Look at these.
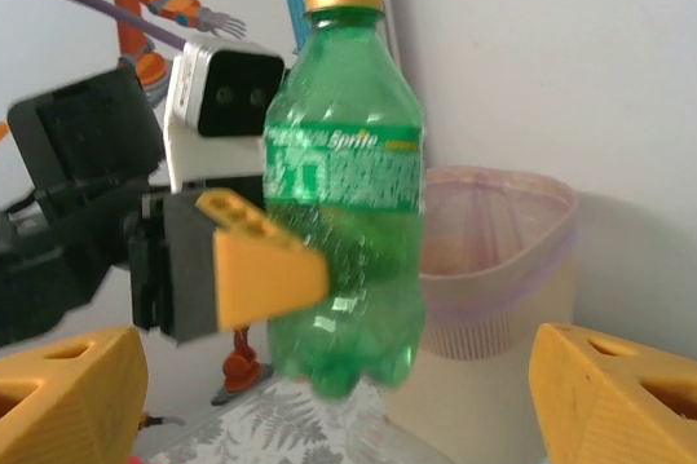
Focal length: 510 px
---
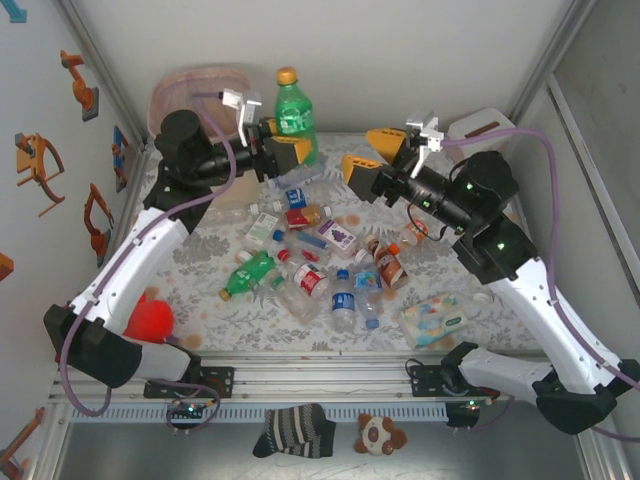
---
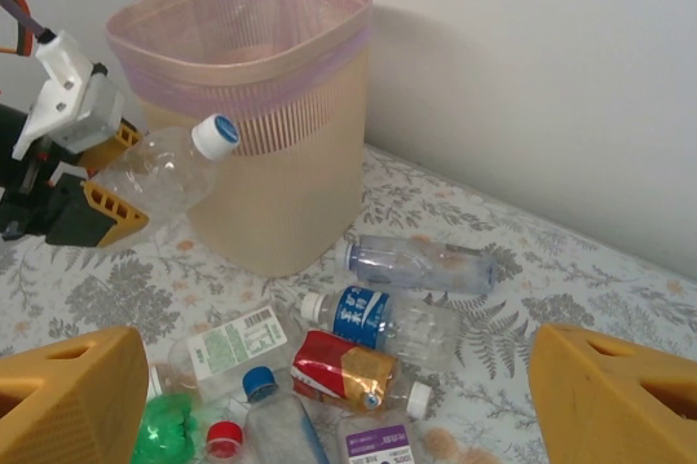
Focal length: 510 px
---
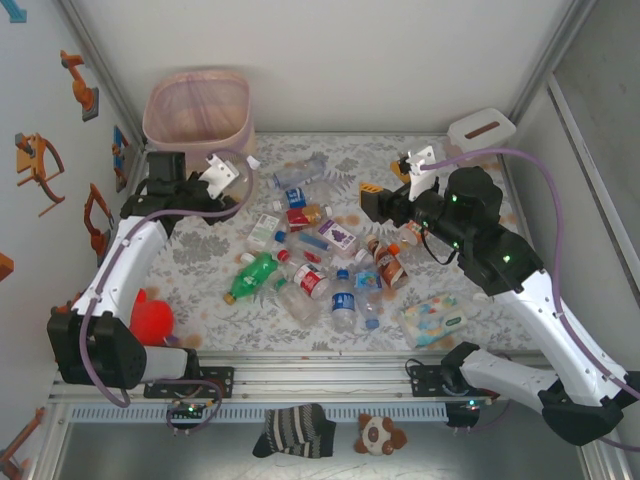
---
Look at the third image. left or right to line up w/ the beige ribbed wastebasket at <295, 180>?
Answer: Left for the beige ribbed wastebasket at <295, 180>.
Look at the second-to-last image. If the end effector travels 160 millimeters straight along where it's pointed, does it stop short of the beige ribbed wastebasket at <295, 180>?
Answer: Yes.
